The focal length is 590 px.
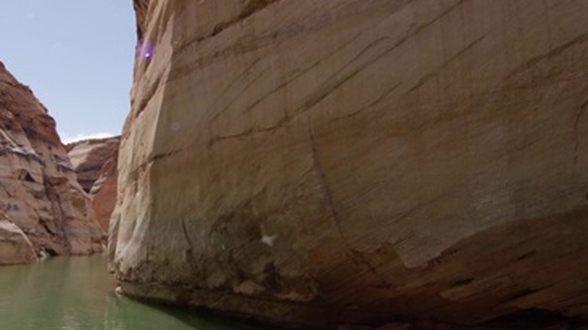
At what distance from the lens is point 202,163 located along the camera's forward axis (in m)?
11.7

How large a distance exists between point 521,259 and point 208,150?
6.28m

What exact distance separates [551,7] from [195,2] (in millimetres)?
8056

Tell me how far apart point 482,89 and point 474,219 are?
1525mm

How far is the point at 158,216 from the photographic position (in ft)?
43.2

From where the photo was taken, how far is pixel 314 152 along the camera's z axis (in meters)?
9.08

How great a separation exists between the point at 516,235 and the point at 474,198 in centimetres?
61

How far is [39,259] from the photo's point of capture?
100 ft

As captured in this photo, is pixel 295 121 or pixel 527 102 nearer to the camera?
pixel 527 102

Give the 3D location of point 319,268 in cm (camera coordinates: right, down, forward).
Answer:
(37, 160, 921)

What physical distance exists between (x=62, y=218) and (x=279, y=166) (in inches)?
1335

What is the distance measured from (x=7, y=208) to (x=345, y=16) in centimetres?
3088

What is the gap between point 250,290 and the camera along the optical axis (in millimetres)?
10588

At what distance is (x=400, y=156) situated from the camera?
7.92m

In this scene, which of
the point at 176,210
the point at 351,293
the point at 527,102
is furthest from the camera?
the point at 176,210

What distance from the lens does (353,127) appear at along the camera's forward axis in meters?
8.50

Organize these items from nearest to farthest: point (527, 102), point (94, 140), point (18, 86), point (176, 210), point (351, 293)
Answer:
point (527, 102), point (351, 293), point (176, 210), point (18, 86), point (94, 140)

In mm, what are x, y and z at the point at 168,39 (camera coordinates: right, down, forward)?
(-3067, -3061, 14045)

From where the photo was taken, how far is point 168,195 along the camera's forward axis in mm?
12829

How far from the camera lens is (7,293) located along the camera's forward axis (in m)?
14.9

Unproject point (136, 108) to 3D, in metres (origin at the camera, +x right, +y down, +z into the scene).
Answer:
(-4.90, -1.76, 17.72)

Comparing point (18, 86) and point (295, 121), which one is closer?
point (295, 121)
